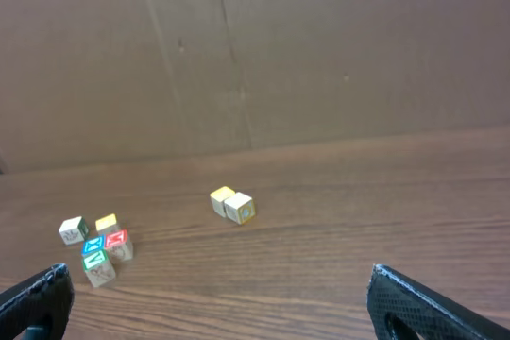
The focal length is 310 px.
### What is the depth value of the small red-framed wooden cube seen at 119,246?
~409 millimeters.

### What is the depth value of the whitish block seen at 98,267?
~382 millimeters.

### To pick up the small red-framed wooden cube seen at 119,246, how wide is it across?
~34 millimeters.

